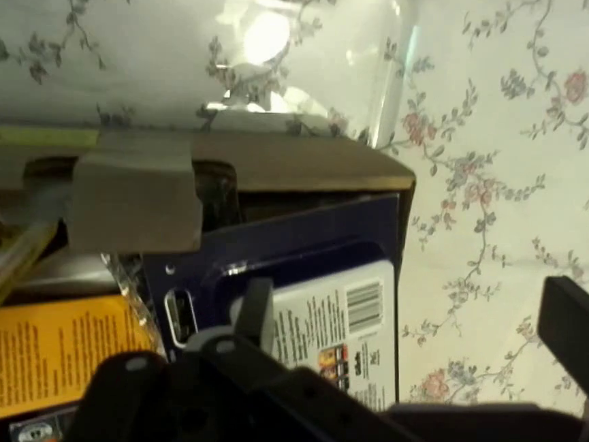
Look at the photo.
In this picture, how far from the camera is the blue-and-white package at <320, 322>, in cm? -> Approx. 24.1 cm.
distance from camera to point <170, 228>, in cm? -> Approx. 21.4 cm.
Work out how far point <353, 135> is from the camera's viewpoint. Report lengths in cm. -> Approx. 34.2 cm.
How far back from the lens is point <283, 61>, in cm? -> Approx. 31.5 cm.
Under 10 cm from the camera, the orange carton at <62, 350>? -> No.
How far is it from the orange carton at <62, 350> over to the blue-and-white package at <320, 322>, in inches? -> Approx. 4.7 in.
